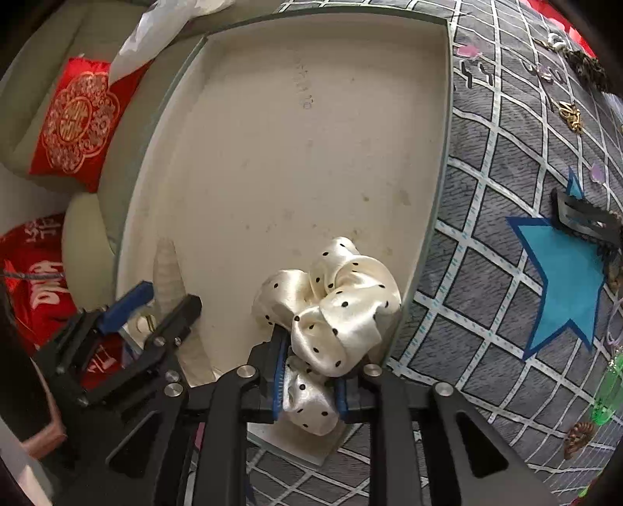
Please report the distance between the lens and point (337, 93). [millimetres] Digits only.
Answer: 124
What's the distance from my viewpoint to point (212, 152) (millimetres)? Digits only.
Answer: 154
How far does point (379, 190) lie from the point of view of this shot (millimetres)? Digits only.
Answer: 119
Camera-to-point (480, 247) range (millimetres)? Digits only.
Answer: 104
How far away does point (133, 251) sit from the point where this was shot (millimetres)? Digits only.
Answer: 170
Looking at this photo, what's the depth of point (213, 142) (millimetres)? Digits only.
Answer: 153
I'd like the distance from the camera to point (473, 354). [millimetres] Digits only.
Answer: 105
